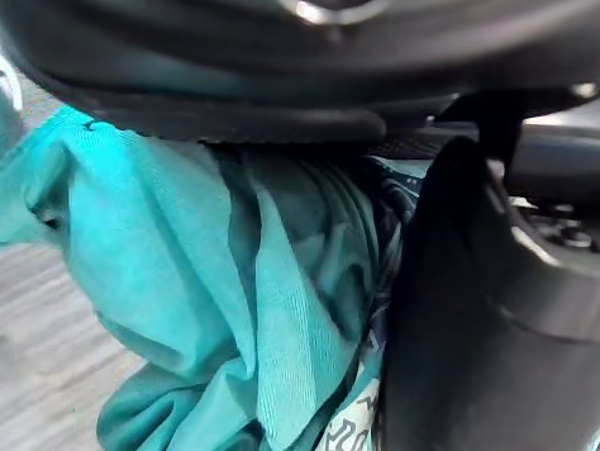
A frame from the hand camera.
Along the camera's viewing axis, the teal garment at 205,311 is 3.3 in out.
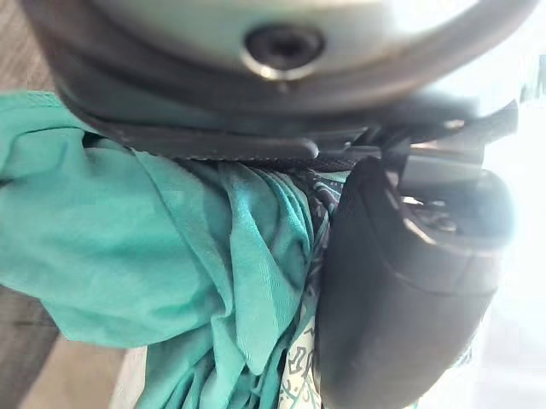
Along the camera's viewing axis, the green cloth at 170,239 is 3.0 in out.
